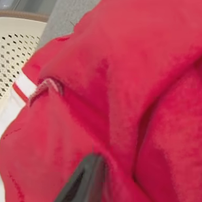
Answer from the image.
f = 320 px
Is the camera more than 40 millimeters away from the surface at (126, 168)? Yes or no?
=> yes
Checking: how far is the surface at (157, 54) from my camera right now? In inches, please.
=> 4.0 inches.
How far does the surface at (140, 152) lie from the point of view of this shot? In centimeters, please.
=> About 9.9 centimeters from the camera.
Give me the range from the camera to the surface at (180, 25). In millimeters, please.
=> 104 millimeters from the camera.
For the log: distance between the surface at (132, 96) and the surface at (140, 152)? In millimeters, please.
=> Best guess: 17 millimeters.
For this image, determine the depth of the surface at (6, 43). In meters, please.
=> Roughly 0.716 meters from the viewpoint.
